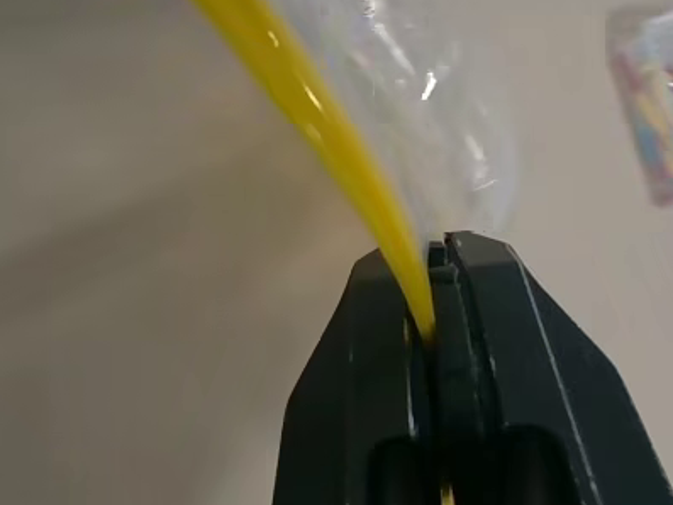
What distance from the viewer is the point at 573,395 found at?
6.3cm

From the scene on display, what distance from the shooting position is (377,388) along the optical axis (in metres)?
0.065

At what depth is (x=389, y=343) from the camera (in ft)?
0.227

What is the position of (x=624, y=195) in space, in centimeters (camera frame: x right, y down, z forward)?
(12.7, -2.5, 28.8)

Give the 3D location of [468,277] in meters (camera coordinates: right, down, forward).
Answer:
(0.015, 0.003, 0.076)

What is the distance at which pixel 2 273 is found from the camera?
115mm

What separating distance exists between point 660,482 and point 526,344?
17 mm

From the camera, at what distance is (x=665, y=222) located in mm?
311

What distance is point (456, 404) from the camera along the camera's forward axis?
0.065 m

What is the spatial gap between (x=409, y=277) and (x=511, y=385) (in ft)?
0.061

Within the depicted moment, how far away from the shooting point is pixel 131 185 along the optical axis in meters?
0.132

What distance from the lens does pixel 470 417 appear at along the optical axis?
0.211ft

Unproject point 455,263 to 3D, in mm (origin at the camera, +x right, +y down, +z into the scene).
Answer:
(14, 1, 80)

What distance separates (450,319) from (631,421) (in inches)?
0.80

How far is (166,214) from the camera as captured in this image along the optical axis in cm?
13.5
